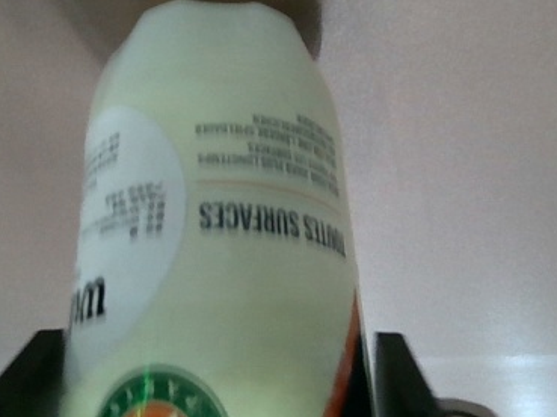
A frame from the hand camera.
- So how far away from us is the can seen at [216, 233] in this picture (cm)? Number only.
= 12.2
